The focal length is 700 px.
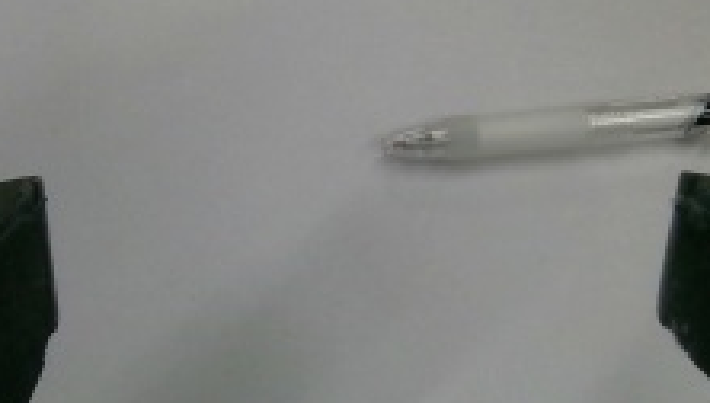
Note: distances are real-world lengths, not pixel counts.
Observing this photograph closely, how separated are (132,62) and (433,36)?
0.088m

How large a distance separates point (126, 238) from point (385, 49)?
0.302 ft

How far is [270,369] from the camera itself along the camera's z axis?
0.498 ft

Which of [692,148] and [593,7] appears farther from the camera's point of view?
[593,7]

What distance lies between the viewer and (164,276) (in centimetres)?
15.8

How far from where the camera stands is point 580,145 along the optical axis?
7.71 inches

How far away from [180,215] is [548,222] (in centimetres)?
9.2

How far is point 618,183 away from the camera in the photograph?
191mm

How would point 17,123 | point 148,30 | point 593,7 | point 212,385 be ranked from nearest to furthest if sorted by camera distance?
point 212,385, point 17,123, point 148,30, point 593,7

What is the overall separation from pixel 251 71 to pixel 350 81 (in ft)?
0.092

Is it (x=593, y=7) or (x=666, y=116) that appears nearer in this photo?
(x=666, y=116)

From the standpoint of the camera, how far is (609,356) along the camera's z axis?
0.166 meters

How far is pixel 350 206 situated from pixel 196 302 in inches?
1.76

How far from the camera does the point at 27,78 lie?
178 millimetres

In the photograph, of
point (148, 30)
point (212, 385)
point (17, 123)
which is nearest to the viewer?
point (212, 385)

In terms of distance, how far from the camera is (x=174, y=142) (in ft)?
0.576

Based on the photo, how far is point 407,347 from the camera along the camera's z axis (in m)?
0.159

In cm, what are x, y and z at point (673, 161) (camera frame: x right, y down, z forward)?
(8.6, -1.1, 19.8)

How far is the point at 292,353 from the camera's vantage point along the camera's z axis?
0.507ft

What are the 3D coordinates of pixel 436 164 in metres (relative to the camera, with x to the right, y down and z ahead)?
(0.021, -0.010, 0.185)

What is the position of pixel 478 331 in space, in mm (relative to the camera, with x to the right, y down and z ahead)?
(28, 29, 164)

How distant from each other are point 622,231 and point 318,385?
0.288 feet
